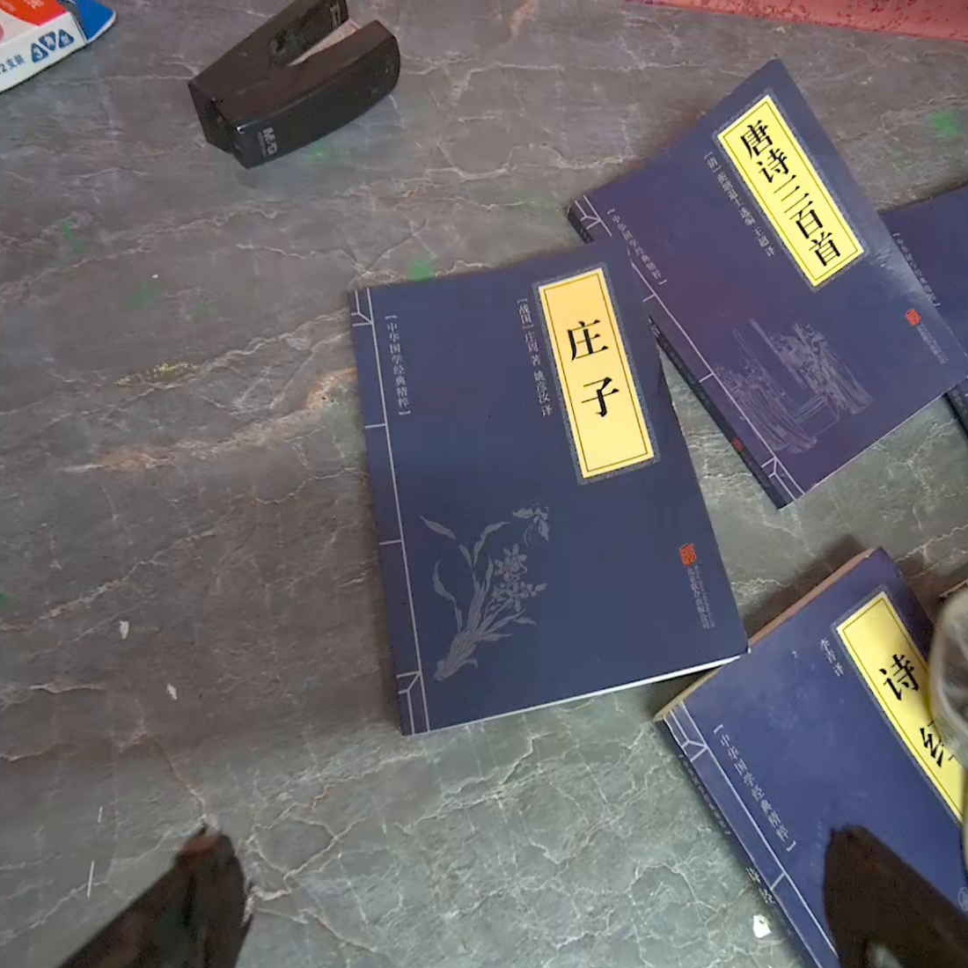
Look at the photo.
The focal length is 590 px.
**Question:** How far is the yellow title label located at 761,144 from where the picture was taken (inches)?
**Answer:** 12.3 in.

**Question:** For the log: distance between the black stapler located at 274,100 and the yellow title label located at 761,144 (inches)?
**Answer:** Looks like 9.7 in.

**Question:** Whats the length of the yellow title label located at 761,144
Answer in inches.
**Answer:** I make the yellow title label located at 761,144 about 3.7 in.

